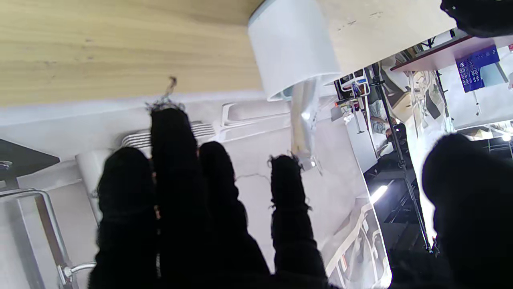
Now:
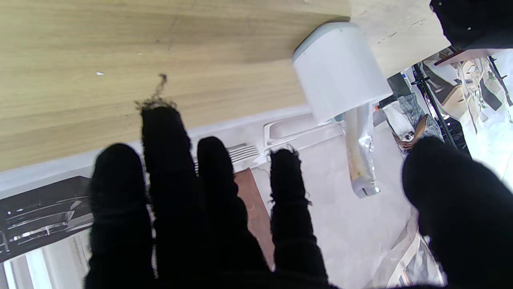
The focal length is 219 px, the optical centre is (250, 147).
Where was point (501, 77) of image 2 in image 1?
[443, 91]
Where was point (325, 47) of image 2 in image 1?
[280, 14]
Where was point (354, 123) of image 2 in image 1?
[299, 97]
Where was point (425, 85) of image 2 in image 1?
[380, 88]
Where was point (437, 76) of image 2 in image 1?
[391, 82]
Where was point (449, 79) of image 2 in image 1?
[401, 86]
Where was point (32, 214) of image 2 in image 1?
out of view
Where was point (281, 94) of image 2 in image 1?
[240, 71]
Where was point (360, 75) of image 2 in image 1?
[311, 48]
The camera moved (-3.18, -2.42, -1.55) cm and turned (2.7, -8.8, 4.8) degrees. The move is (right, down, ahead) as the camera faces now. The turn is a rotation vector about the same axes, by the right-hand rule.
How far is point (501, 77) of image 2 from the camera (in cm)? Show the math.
Match in image 1: (443, 91)
Lens distortion: too large to triangulate
Depth by eye ≈ 202.7 cm
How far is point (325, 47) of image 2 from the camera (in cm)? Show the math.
Match in image 1: (280, 14)
Lens distortion: small
Corrected for the turn = (280, 14) rotated by (-2.7, 8.8, -4.8) degrees = (303, 21)
Disparity in y = 21 - 47 = -26 px
Pixels from centre = 21 - 147 = -126 px
Depth = (focal length · move down - pixels from centre · move ahead) / disparity = (219 · (-2.42) - (-126) · (-1.55)) / (-26) = (-529.98 - 195.3) / (-26) = -725.28 / (-26) = 27.9 cm
